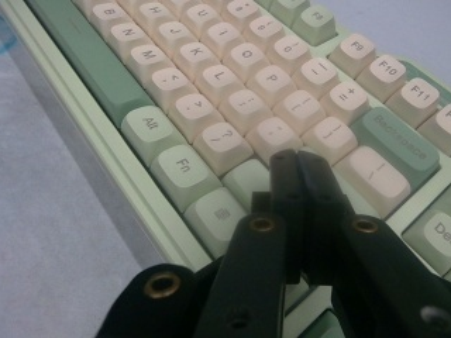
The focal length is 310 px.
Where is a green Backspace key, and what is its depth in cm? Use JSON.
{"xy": [398, 144], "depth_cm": 12.2}
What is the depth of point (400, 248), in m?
0.064
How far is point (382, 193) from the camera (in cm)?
11.2
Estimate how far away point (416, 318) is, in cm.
4.7
